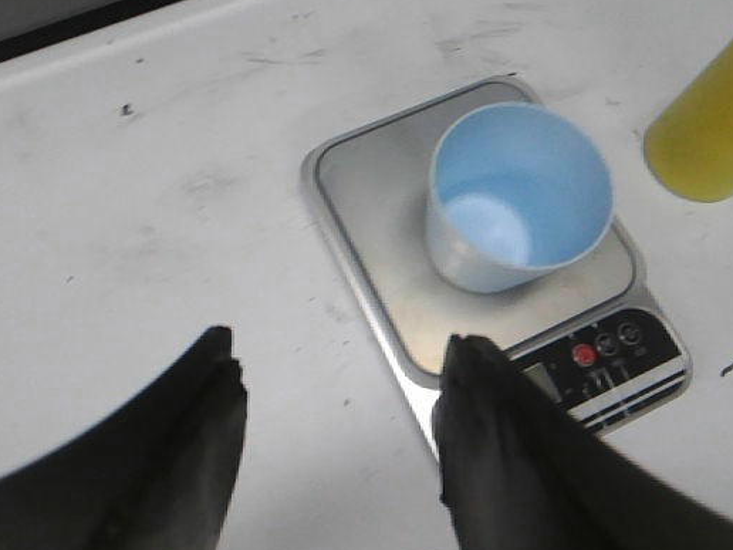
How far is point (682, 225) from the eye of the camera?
0.419 metres

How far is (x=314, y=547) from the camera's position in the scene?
0.352 m

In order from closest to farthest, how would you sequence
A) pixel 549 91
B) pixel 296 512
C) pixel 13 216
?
1. pixel 296 512
2. pixel 13 216
3. pixel 549 91

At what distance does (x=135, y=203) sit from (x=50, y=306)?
0.071 meters

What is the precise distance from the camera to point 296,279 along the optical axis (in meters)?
0.389

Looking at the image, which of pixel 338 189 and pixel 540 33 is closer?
pixel 338 189

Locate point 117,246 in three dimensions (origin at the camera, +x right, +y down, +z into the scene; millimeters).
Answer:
(-138, -16, 386)

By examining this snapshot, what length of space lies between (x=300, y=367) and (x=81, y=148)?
0.593ft

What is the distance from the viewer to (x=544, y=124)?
0.296 meters

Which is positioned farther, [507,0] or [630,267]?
[507,0]

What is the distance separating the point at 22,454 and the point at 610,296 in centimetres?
30.5

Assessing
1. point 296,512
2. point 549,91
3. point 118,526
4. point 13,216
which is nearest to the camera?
point 118,526

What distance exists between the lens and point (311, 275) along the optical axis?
390 millimetres

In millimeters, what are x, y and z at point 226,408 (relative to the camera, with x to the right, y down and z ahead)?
(-21, 20, 108)

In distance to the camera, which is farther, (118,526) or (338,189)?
(338,189)

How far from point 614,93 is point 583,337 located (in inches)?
6.74

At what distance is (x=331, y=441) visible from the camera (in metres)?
0.366

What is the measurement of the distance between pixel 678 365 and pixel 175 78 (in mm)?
328

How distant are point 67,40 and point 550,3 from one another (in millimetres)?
312

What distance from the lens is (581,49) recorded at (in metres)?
0.449

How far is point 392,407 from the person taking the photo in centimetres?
37.4

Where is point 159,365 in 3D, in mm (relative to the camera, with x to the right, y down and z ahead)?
(-108, 47, 369)

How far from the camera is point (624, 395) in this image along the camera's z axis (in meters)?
0.365
